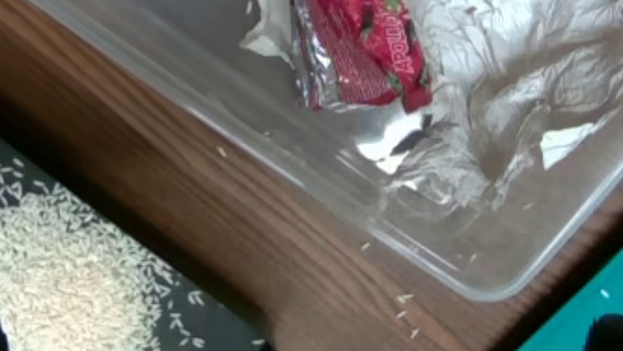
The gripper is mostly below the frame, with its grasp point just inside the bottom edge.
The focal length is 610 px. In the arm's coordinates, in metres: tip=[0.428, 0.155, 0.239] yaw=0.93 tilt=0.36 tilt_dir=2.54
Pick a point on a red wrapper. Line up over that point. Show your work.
Red wrapper: at (362, 66)
Where the gripper would land: (299, 161)
Offset right in the picture ≈ 0.028 m
Offset up in the picture ≈ 0.042 m
Picture right, in the arm's axes = (cos(yaw), sin(yaw)) = (cos(0.93), sin(0.93)) = (0.598, 0.802)
Picture up, in the arm's axes = (-sin(yaw), cos(yaw)) = (-0.802, 0.598)
Move = offset right × picture right + offset up × picture up = 0.028 × (0.598, 0.802) + 0.042 × (-0.802, 0.598) = (-0.017, 0.048) m
New position = tip + move = (0.428, 0.155) + (-0.017, 0.048) = (0.411, 0.203) m
Distance to move = √((-0.017)² + 0.048²) = 0.051 m
Lined up before the move (within 0.02 m)? 0.051 ≥ 0.02, so no
